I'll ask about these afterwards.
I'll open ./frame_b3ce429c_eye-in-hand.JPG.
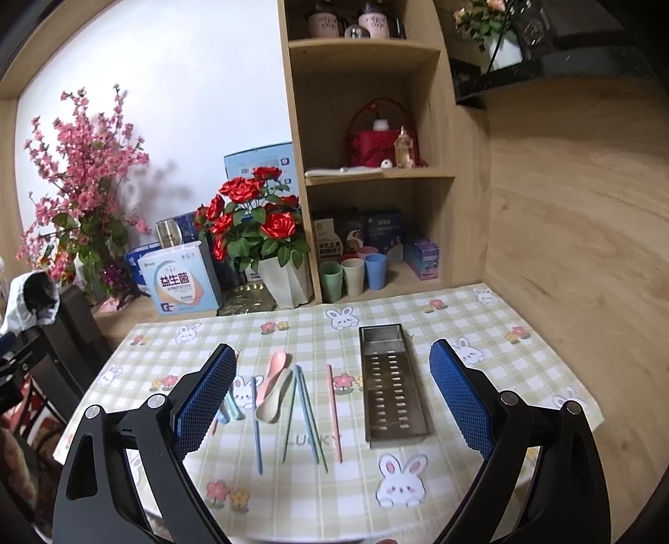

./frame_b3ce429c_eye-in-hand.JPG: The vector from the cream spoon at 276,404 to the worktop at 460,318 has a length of 48.9 centimetres.
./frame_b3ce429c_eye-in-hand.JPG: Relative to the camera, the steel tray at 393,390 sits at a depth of 44.5 centimetres.
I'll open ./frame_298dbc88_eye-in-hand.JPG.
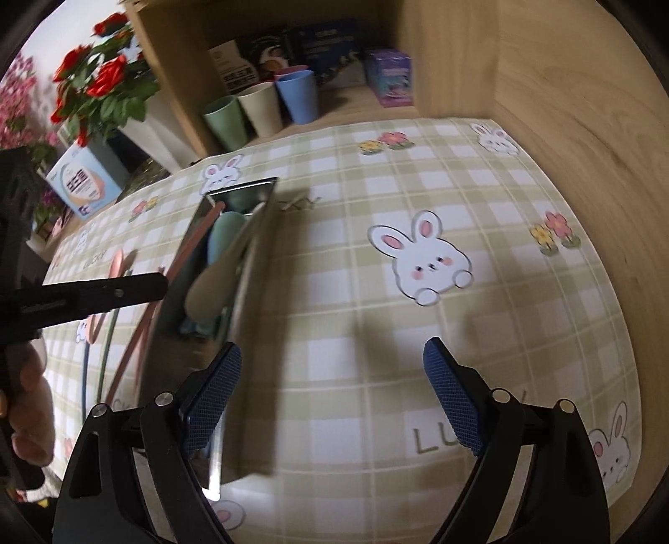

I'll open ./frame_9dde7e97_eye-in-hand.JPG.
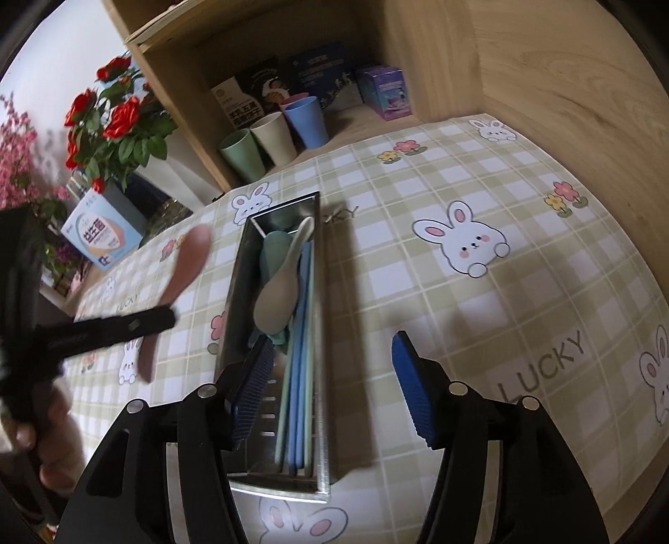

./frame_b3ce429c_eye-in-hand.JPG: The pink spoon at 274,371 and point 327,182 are 45.0 centimetres apart.
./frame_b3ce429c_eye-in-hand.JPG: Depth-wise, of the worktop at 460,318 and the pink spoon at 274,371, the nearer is the pink spoon.
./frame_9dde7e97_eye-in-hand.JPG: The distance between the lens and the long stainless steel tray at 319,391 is 15.8 centimetres.
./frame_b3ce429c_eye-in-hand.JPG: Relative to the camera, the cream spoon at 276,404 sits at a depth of 43.5 centimetres.
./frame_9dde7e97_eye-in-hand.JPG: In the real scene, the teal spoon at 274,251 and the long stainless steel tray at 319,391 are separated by 16.4 centimetres, point to point.
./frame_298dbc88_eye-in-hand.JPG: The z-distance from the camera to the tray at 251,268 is 19.7 centimetres.
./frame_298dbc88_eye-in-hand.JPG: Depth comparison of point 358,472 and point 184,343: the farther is point 184,343.
